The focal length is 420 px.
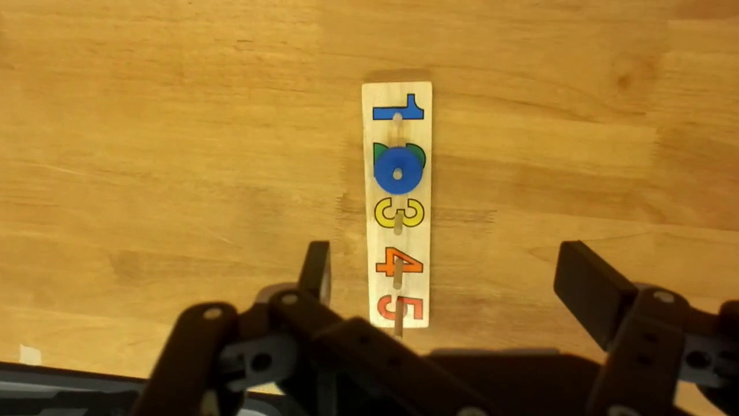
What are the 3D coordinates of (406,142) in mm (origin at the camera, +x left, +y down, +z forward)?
(-29, -54, 341)

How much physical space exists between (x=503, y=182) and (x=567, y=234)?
0.07 metres

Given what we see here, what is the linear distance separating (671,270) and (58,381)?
3.360 feet

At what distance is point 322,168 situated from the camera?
0.36 meters

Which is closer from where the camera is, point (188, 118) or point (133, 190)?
point (188, 118)

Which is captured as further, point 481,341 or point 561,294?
point 481,341

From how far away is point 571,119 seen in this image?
0.33m

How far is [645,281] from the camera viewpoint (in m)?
0.36

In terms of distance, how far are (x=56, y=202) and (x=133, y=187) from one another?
8.0 centimetres

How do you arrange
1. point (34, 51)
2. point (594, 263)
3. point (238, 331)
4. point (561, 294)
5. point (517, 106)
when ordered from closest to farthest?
point (238, 331) < point (594, 263) < point (561, 294) < point (517, 106) < point (34, 51)

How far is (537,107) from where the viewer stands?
32.8 cm

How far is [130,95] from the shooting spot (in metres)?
0.35

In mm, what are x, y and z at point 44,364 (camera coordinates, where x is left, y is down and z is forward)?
(352, 167, 458)

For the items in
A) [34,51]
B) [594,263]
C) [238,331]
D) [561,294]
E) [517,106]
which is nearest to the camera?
[238,331]

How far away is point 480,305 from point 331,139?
0.656 feet

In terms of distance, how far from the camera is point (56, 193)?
0.39 metres

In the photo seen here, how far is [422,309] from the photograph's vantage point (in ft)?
1.28

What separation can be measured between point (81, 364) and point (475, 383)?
0.51 meters

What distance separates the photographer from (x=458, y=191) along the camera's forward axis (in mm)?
354

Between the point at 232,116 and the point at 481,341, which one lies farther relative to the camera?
the point at 481,341

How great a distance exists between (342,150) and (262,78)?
0.09m

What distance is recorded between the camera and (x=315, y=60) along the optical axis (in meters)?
0.33

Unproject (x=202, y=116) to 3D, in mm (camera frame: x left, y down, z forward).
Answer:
(140, -78, 353)
